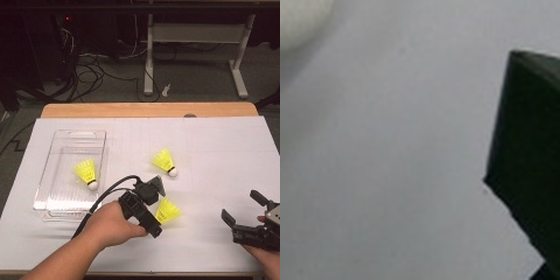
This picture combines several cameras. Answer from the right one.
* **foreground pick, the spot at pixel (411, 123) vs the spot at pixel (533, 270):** the spot at pixel (411, 123)
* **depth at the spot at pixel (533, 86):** 10.1 centimeters
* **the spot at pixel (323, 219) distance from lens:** 14.6 centimeters
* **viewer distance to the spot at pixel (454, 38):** 15.2 centimeters
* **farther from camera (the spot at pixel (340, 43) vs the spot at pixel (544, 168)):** the spot at pixel (340, 43)
